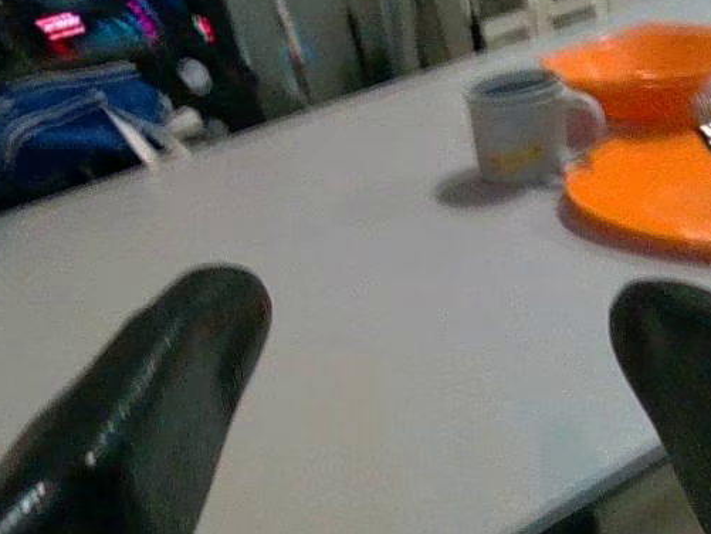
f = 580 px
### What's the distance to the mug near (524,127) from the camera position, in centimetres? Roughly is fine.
43 centimetres.

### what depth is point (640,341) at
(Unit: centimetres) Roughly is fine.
9 centimetres.

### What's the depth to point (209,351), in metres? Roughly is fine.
0.08 metres.

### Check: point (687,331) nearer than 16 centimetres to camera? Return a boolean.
True

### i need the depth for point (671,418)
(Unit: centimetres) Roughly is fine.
9 centimetres.

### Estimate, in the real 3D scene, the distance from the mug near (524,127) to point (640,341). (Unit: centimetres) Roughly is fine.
37 centimetres.

